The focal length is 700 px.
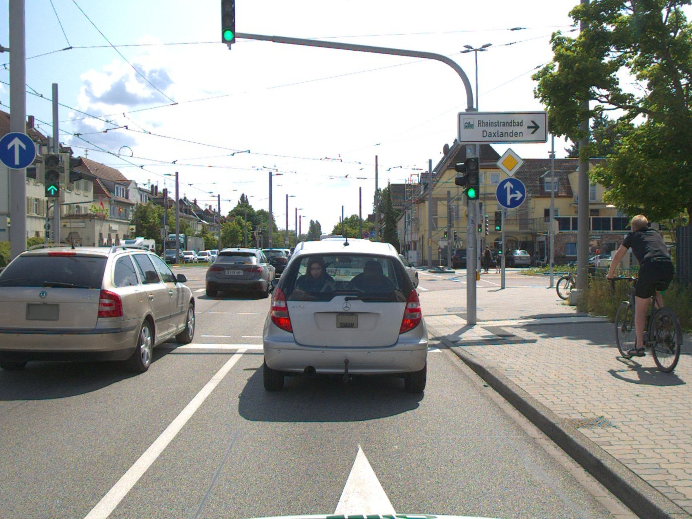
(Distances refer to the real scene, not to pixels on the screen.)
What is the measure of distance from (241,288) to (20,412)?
14.3 m

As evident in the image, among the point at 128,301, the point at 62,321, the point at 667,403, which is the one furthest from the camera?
the point at 128,301

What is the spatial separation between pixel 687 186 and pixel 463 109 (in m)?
5.89

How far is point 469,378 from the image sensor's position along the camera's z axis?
831cm

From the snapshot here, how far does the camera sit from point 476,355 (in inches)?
375

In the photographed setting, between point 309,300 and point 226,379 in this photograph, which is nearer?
point 309,300

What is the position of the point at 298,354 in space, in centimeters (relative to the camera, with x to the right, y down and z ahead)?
(-46, 87, 676)

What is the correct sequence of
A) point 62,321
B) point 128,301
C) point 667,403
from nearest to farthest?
1. point 667,403
2. point 62,321
3. point 128,301

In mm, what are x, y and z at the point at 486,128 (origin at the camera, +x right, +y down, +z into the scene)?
(2826, -2511, 14000)

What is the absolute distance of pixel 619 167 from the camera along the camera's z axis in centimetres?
1562

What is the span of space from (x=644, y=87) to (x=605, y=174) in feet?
9.39

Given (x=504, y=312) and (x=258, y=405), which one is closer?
(x=258, y=405)

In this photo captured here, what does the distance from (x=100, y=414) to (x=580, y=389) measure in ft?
15.3

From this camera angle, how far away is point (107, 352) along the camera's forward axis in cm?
719

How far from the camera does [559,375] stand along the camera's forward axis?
302 inches

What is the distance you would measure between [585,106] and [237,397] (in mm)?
15922

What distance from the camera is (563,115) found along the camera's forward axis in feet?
58.3

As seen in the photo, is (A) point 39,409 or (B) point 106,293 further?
(B) point 106,293

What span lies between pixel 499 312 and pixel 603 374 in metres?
8.20

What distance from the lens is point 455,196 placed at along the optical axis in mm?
66540

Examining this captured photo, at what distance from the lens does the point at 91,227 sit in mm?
75260

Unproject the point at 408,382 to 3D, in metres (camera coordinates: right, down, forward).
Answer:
(0.69, 1.31, 7.78)

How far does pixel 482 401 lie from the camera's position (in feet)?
22.9
